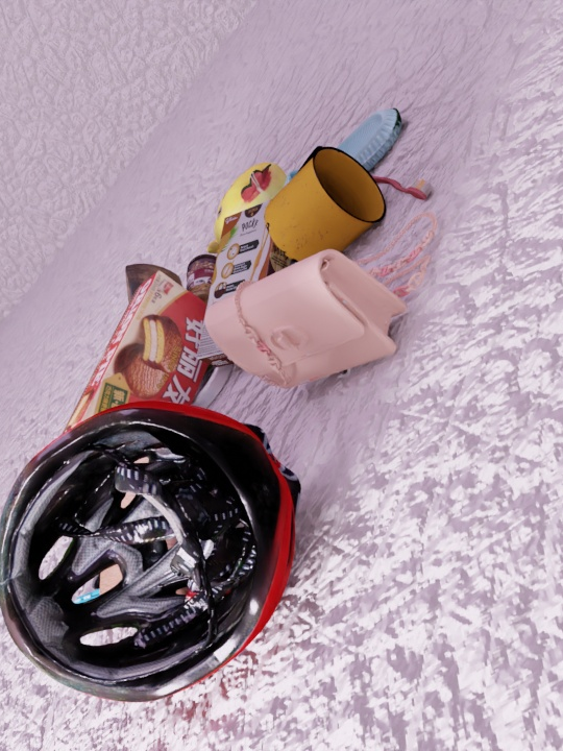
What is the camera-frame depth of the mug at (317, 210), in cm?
105.0
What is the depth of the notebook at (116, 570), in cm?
94.4
